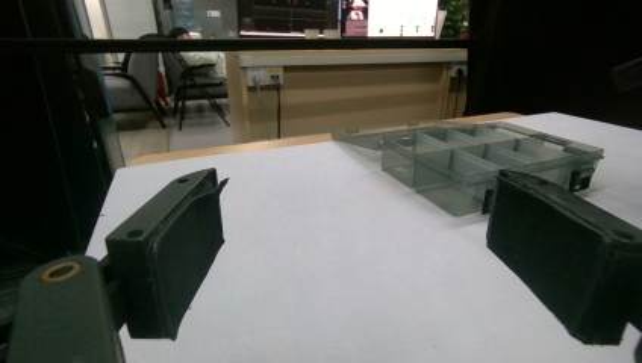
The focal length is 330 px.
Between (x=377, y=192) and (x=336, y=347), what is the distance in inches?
7.53

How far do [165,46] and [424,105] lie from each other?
55.09 inches

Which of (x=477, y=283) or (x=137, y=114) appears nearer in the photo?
(x=477, y=283)

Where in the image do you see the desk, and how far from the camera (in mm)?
(341, 244), 258 mm

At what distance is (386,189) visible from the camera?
348 mm

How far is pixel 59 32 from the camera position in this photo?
0.944 m

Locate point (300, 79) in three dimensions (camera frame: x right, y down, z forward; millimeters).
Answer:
(-100, -493, 1582)

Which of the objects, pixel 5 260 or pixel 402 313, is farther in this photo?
pixel 5 260

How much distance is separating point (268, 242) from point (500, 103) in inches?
41.39

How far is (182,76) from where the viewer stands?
3.147 metres

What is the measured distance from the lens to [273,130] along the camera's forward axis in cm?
164.8

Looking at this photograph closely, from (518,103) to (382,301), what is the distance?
1.033 m

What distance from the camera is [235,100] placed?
169.2 centimetres

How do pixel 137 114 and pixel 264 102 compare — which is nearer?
pixel 264 102

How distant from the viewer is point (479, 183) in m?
0.286

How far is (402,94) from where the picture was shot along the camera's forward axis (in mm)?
1757

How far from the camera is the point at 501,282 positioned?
0.722 ft

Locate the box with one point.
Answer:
[486, 161]

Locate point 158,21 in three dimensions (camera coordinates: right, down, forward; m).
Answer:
(-1.616, -1.587, 3.234)
